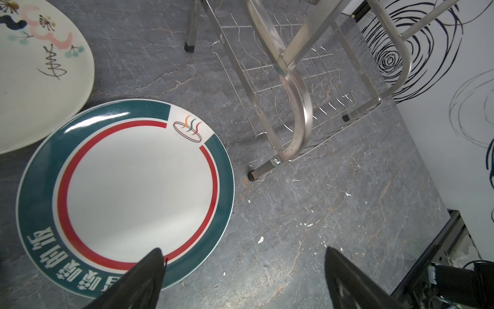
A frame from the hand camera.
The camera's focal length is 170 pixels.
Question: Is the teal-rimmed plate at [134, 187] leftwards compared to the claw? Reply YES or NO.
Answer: YES

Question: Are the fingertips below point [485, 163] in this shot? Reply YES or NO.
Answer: YES

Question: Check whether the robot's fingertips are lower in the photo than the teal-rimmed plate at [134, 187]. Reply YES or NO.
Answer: YES

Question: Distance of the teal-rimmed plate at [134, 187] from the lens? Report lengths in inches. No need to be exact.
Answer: 8 inches

